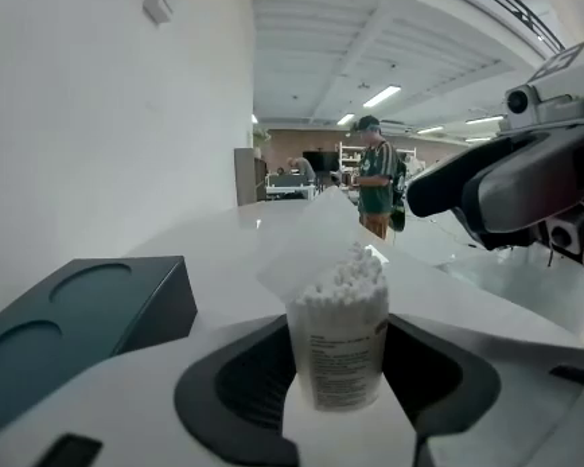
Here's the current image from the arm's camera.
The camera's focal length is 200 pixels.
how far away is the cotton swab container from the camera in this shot The camera is 0.07 m from the cotton swab container.
